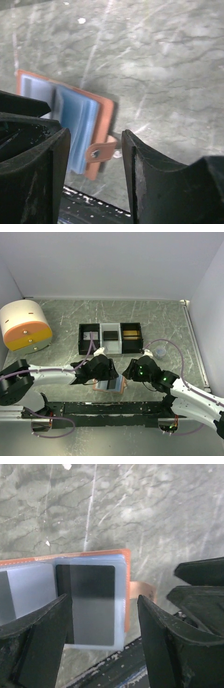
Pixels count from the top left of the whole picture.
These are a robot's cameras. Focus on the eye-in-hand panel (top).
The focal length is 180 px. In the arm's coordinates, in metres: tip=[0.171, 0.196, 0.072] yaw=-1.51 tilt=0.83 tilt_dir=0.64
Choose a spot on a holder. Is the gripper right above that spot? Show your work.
Holder: pixel (104, 112)
Spot straight below the gripper: (128, 115)
Gap right in the picture ~ -0.027 m
Gap up in the picture ~ 0.003 m
Picture right, in the arm's axes = (cos(yaw), sin(yaw)) = (cos(-1.51), sin(-1.51)) = (0.061, -0.998)
Picture up, in the arm's axes = (-sin(yaw), cos(yaw)) = (0.998, 0.061)
Move = gap right * picture right + gap up * picture up = -0.027 * (0.061, -0.998) + 0.003 * (0.998, 0.061) = (0.001, 0.027) m
New position = tip + move = (0.171, 0.196) + (0.001, 0.027) = (0.172, 0.223) m
Distance to move = sqrt(0.001**2 + 0.027**2) = 0.027 m
Lined up (within 0.02 m)? 0.027 >= 0.02, so no
